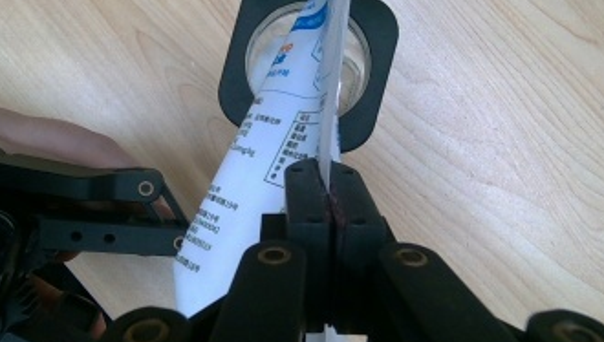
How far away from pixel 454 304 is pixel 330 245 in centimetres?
2.7

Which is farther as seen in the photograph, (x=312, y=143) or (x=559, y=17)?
(x=559, y=17)

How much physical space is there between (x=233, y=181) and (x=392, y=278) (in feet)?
0.26

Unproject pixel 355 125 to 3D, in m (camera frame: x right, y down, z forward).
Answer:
(0.024, -0.021, 0.181)

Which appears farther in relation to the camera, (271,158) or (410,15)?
(410,15)

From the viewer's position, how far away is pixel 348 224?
78mm

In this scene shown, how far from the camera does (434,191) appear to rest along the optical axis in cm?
26.5

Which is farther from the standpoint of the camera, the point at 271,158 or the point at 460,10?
the point at 460,10

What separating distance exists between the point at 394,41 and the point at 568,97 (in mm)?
158

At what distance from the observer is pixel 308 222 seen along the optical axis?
7.9 cm

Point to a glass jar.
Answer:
(268, 46)

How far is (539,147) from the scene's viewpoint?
0.27 metres

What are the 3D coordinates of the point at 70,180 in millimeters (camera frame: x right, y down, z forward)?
(-72, 3, 120)

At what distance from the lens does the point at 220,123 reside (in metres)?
0.26

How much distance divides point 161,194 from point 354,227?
0.09 meters

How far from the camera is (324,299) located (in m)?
0.08

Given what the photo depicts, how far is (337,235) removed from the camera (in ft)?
0.27

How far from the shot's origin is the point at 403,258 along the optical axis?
7.4cm
